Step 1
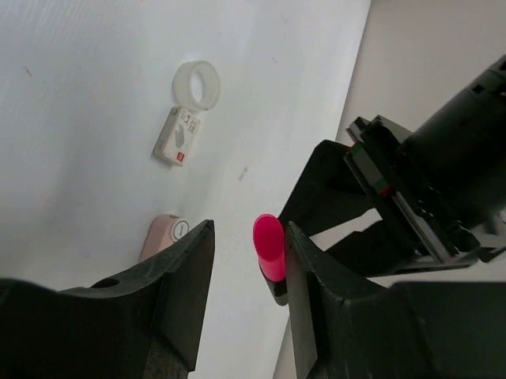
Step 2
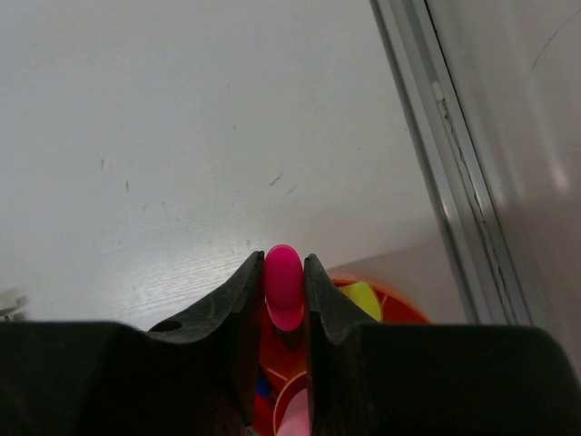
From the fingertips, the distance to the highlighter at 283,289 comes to 1.6 centimeters.
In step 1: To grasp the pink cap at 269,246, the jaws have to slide right.
